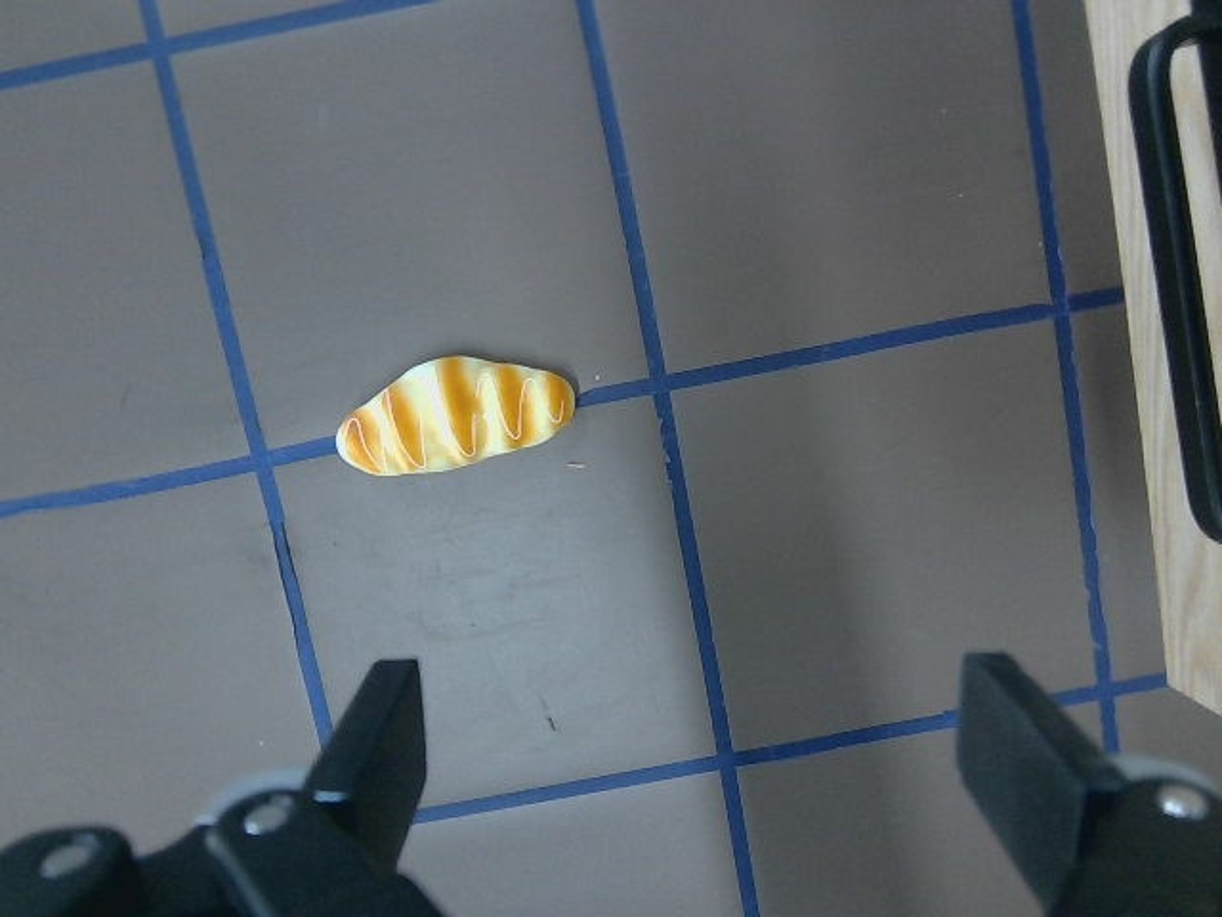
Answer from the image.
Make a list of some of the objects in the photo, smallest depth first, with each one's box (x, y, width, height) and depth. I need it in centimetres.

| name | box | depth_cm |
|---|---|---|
| black handle | [1128, 11, 94, 532] | 31.1 |
| toy bread loaf | [336, 355, 239, 121] | 50.0 |

